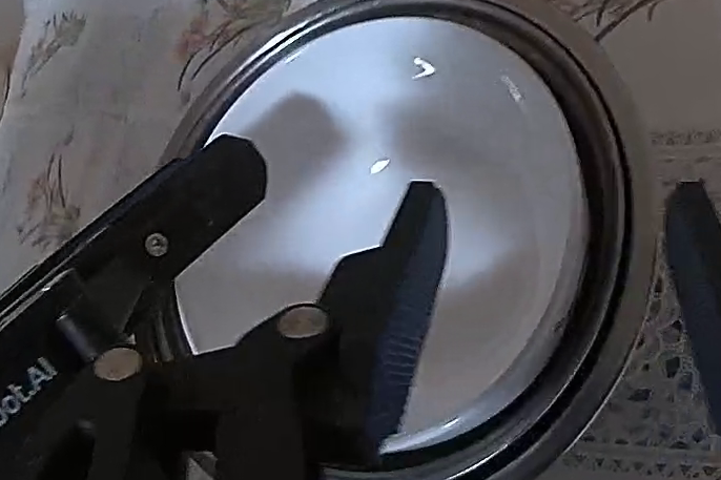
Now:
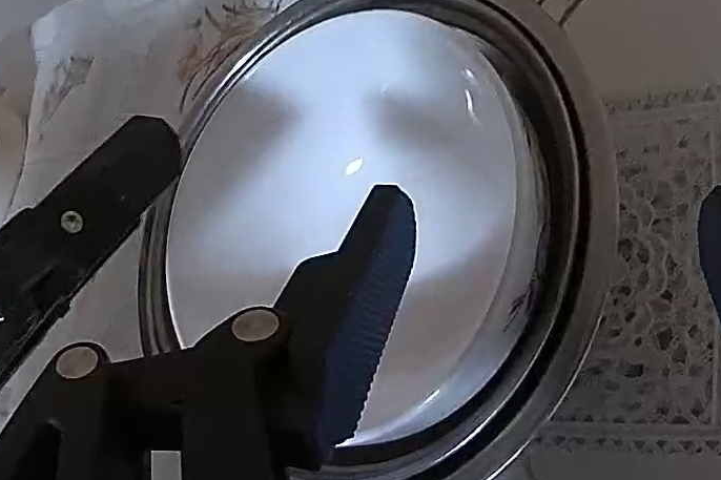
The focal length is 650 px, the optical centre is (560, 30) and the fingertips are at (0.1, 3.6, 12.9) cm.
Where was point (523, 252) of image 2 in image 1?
[569, 274]
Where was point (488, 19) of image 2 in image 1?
[533, 39]
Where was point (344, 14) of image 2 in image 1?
[385, 16]
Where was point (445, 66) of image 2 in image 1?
[486, 80]
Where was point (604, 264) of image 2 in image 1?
[639, 292]
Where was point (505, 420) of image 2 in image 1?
[533, 437]
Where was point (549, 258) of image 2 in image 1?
[585, 283]
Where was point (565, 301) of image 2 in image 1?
[603, 327]
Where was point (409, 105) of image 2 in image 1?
[446, 113]
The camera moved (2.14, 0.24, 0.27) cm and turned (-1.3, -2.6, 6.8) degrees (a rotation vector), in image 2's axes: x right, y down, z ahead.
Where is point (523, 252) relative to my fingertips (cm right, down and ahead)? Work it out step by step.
Same point in image 1: (569, 274)
Lens distortion: small
With the camera's turn undone = (569, 274) rotated by (1.3, 2.6, -6.8) degrees = (626, 253)
Parallax in x = 626 - 523 = 103 px
Pixels from centre = 626 - 560 = 66 px
Depth = (focal length · move right - pixels from centre · move ahead) / parallax = (650 · 2.14 - 66 · 0.27) / 103 = (1391 - 17.82) / 103 = 1373.18 / 103 = 13.3 cm
Right of the camera ≈ -0.8 cm
Down from the camera ≈ 4.8 cm
Offset = (right, down, depth) - fingertips = (-0.8, 4.8, 13.3) - (0.1, 3.6, 12.9) = (-0.9, 1.2, 0.4) cm
Would the fingertips close on that exact spot? maybe
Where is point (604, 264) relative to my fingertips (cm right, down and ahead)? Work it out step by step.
Same point in image 1: (639, 292)
Lens distortion: noticeable, but triangulation still works here
With the camera's turn undone = (639, 292) rotated by (1.3, 2.6, -6.8) degrees = (698, 264)
Parallax in x = 698 - 604 = 94 px
Pixels from centre = 698 - 560 = 138 px
Depth = (focal length · move right - pixels from centre · move ahead) / parallax = (650 · 2.14 - 138 · 0.27) / 94 = (1391 - 37.26) / 94 = 1353.74 / 94 = 14.4 cm
Right of the camera ≈ 1.0 cm
Down from the camera ≈ 5.4 cm
Offset = (right, down, depth) - fingertips = (1.0, 5.4, 14.4) - (0.1, 3.6, 12.9) = (0.9, 1.8, 1.5) cm
Would the fingertips close on that exact spot? no
